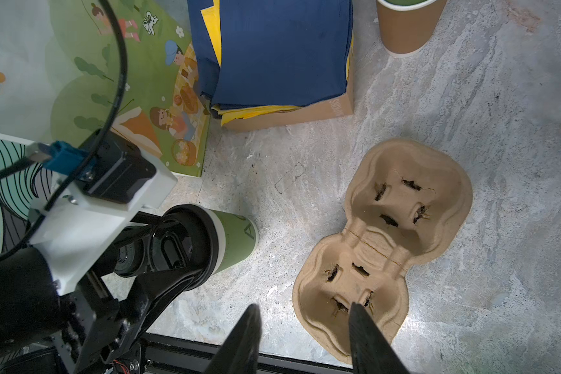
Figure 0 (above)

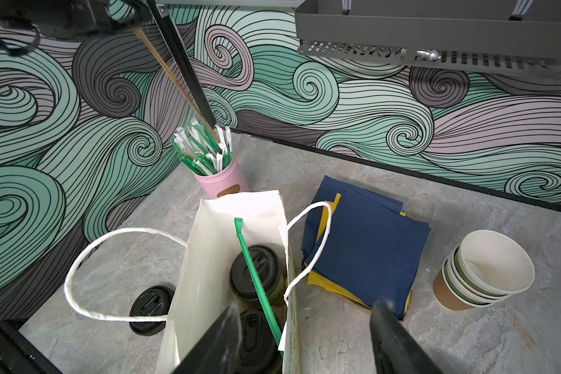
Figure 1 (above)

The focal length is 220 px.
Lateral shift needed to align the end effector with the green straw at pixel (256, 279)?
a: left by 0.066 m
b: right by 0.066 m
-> a: left by 0.066 m
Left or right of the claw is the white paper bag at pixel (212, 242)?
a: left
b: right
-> a: left
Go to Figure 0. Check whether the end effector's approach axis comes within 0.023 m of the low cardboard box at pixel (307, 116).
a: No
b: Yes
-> a: No
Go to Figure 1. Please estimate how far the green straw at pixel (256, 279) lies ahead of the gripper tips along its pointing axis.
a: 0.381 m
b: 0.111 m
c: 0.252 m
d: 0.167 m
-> d: 0.167 m
